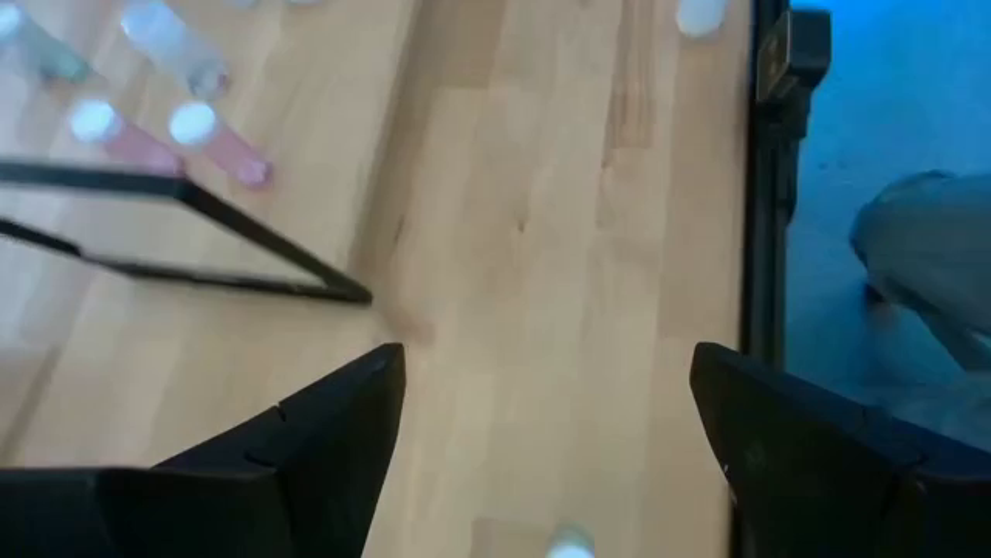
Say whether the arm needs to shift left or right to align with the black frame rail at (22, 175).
I'd say left.
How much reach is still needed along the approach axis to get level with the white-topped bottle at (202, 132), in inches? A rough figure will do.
Close to 8 inches.
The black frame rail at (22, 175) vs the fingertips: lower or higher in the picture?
The black frame rail at (22, 175) is higher in the picture.
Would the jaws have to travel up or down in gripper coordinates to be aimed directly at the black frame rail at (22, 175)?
In the gripper frame, pointing straight at the black frame rail at (22, 175) requires the gripper to move up.
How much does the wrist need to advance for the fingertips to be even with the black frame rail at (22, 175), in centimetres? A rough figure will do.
10 centimetres along the approach axis.
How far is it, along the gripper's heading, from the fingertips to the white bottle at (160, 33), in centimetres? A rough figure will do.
Looks like 25 centimetres.
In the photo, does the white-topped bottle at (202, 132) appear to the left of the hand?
yes
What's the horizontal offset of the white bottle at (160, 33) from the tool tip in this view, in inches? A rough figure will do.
9 inches to the left to line up with the white bottle at (160, 33).
